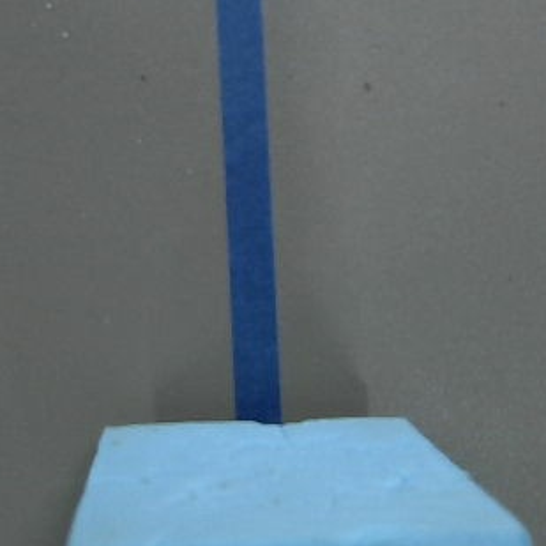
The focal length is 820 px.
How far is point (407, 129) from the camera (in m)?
0.18
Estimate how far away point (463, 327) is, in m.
0.18
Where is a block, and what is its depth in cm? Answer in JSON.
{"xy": [313, 513], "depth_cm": 11.8}
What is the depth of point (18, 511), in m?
0.17
